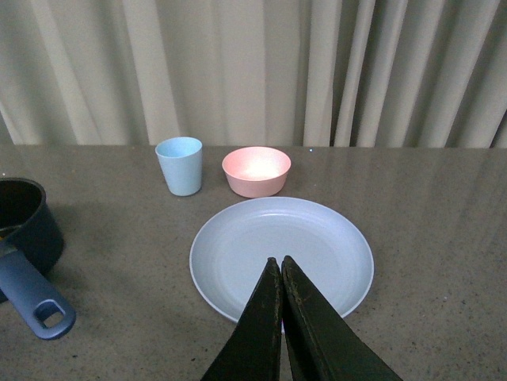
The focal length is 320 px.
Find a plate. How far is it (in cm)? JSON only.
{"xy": [257, 229], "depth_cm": 46.1}
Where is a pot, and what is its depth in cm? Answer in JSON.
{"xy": [32, 240], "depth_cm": 37.5}
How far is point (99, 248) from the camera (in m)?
0.445
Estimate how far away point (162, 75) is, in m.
0.615
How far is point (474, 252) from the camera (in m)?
0.432
